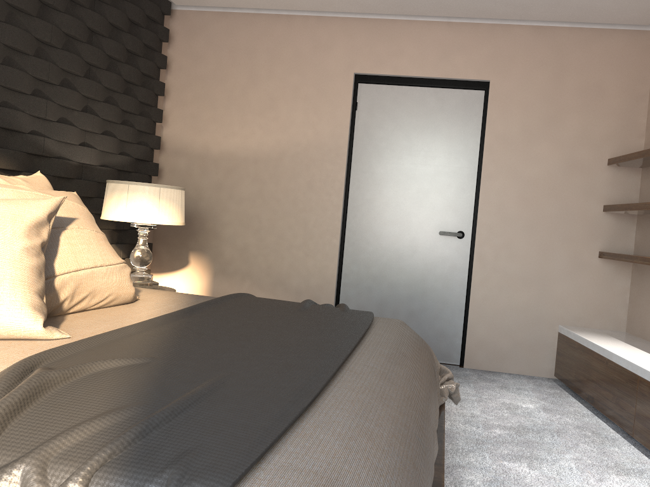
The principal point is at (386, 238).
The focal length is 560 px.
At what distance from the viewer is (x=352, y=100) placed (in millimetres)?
4184

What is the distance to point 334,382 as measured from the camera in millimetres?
1387

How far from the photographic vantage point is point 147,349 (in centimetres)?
137

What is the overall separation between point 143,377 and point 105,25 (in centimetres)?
299

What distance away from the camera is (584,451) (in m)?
2.65

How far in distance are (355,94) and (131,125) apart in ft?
5.22

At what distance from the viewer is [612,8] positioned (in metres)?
3.58

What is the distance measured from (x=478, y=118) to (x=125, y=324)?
9.92ft

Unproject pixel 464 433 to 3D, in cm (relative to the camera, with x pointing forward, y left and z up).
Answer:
(275, -38, -96)

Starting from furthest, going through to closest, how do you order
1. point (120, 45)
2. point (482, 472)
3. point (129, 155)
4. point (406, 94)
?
point (406, 94) > point (129, 155) > point (120, 45) > point (482, 472)

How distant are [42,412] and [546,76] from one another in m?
3.75

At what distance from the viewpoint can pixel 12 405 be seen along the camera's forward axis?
3.14ft

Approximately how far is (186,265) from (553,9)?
3.22 metres

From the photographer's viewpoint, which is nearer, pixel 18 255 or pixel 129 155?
pixel 18 255

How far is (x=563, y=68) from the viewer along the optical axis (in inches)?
156

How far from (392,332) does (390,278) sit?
79.3 inches

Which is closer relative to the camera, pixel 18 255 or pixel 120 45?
pixel 18 255

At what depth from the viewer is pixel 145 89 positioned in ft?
12.8

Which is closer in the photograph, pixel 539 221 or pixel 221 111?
pixel 539 221

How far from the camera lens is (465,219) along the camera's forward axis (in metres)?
4.11

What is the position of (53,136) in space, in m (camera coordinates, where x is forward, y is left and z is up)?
(3.08, 1.83, 0.56)

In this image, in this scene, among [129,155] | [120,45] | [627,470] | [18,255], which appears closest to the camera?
[18,255]

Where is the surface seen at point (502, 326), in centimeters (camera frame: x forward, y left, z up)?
(403, -84, -64)
